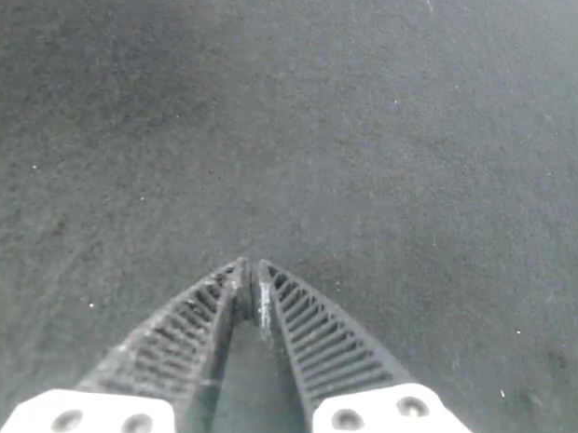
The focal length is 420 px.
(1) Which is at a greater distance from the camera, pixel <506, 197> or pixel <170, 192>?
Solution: Comparing pixel <506, 197> with pixel <170, 192>, the object at greater depth is pixel <506, 197>.
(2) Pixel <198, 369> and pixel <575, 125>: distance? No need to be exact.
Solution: The distance of pixel <198, 369> from pixel <575, 125> is about 275 mm.
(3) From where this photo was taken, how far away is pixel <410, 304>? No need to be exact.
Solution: Pixel <410, 304> appears at a camera distance of 189 mm.
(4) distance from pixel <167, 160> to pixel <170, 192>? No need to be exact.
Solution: Measured in 3D, the distance from pixel <167, 160> to pixel <170, 192> is 15 mm.
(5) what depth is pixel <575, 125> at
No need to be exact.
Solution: The z-distance from the camera to pixel <575, 125> is 263 mm.
